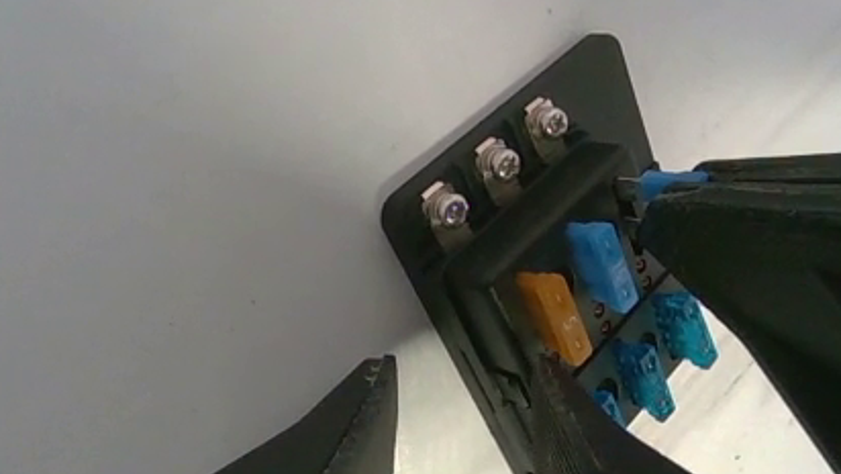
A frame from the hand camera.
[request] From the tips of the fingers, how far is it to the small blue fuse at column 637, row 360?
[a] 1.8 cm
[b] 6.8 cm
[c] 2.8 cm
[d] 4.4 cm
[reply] [d] 4.4 cm
